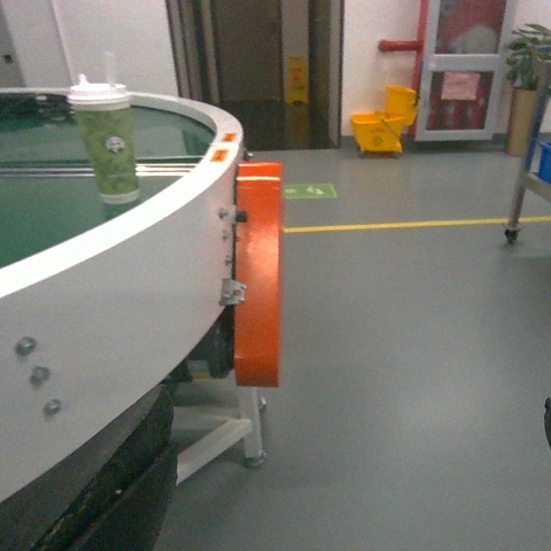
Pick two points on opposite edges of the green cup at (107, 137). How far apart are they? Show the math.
Physical size: about 7.5 cm
Endpoints: (86, 145), (132, 129)
Size in pixels = sqrt((132 - 86)^2 + (145 - 129)^2) = 49 px
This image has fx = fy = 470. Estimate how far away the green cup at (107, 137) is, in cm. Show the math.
Depth = focal length * physical size / size in pixels = 470 * 7.5 / 49 = 71.9 cm
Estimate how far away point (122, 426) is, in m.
0.08
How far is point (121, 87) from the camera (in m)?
0.73
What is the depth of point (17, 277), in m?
0.48
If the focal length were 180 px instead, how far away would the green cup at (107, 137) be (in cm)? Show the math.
Depth = focal length * physical size / size in pixels = 180 * 7.5 / 49 = 27.6 cm
